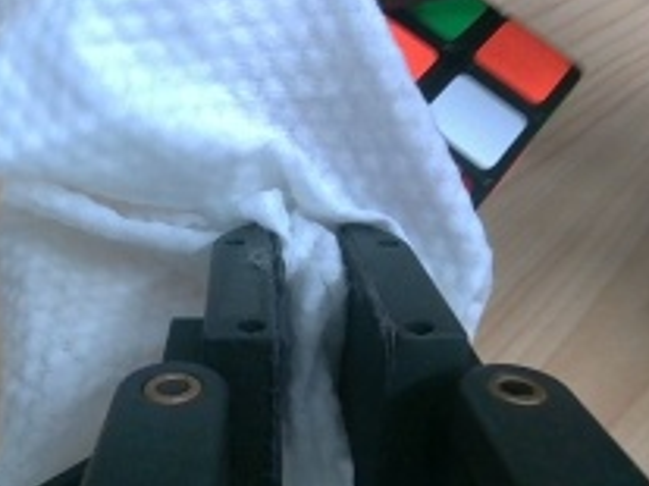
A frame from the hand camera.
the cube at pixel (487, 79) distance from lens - 12.4 centimetres.
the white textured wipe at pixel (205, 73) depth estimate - 9.0 centimetres.
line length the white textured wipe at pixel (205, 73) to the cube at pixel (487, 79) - 5.5 centimetres.
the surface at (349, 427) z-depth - 7.9 centimetres.
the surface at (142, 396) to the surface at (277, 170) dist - 4.0 centimetres.
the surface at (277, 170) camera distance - 9.0 centimetres.
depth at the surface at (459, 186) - 9.4 centimetres.
